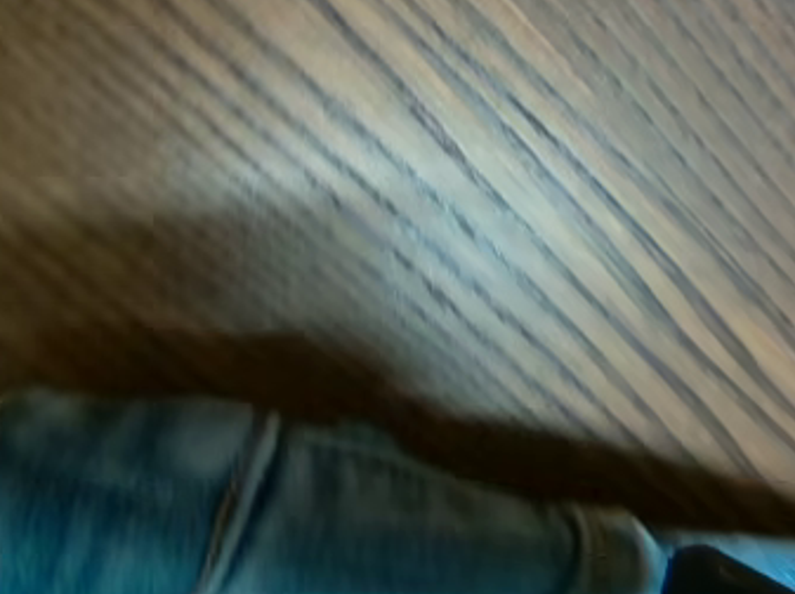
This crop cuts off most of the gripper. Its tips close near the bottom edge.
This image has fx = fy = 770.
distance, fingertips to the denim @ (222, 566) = 1.1 inches
